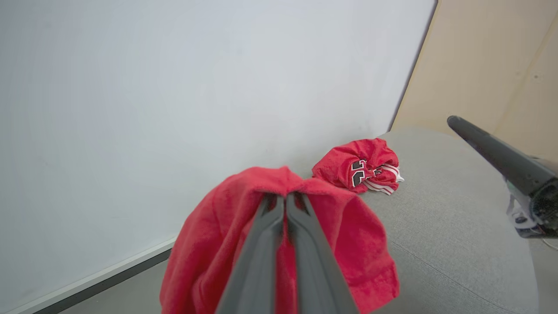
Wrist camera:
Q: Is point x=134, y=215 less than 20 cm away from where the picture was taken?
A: No
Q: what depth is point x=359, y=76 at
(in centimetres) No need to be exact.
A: 100 cm
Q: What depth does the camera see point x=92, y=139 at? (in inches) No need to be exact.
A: 15 in
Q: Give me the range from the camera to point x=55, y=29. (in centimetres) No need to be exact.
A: 30 cm
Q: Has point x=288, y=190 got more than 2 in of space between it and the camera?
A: Yes
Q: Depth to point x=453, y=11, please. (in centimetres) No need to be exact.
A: 122 cm
